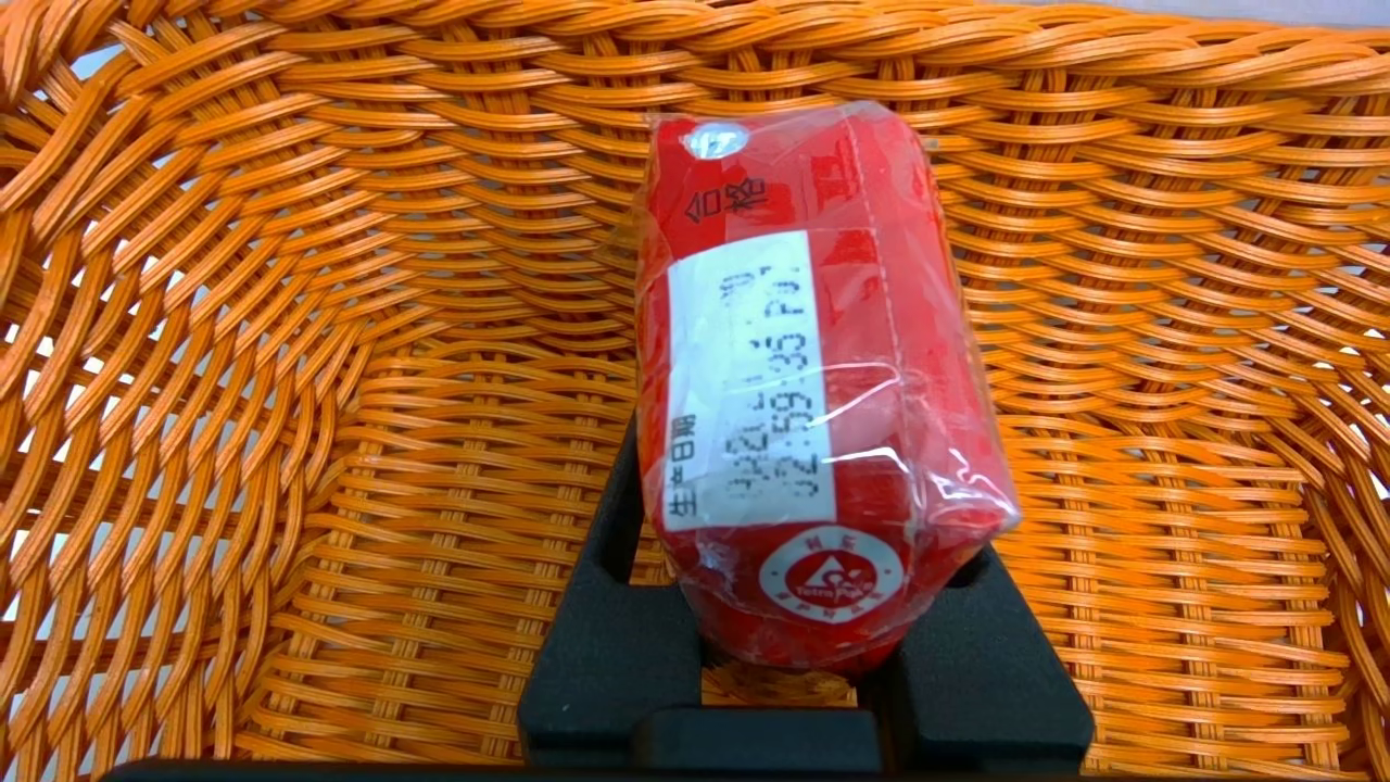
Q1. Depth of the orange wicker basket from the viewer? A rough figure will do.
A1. 17 centimeters

